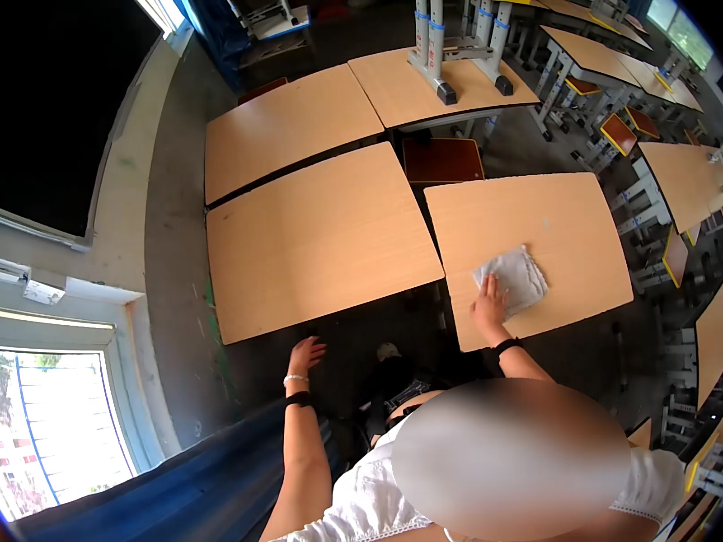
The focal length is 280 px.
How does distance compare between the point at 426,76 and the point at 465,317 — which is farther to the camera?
the point at 426,76

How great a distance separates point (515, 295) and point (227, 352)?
2.681 ft

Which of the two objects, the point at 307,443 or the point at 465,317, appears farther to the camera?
the point at 465,317

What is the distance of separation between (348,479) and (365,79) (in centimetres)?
112.6

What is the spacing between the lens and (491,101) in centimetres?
76.5

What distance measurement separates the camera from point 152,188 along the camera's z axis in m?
0.576

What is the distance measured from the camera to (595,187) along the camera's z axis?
2.105ft

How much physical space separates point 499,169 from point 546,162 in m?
0.367

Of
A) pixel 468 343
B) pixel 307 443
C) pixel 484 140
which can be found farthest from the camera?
pixel 484 140

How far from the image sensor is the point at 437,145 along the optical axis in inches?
42.56

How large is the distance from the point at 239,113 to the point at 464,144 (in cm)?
94.8

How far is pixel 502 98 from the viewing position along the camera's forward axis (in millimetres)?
761

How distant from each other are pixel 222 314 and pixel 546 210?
100.6 cm

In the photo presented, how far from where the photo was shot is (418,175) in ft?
3.438

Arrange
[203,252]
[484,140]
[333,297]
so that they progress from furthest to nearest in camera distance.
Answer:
[484,140]
[203,252]
[333,297]

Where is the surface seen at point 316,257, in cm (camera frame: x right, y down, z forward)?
(-11.7, -3.7, 72.4)

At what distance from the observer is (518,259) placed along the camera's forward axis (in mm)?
645

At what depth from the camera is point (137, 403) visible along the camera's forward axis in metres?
0.409

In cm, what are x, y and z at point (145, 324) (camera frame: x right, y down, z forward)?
(-48.5, 11.2, 47.6)

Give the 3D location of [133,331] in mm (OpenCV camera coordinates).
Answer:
(-533, 131, 476)

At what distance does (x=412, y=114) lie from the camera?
803mm

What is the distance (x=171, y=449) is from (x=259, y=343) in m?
0.771

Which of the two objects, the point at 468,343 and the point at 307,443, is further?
the point at 468,343
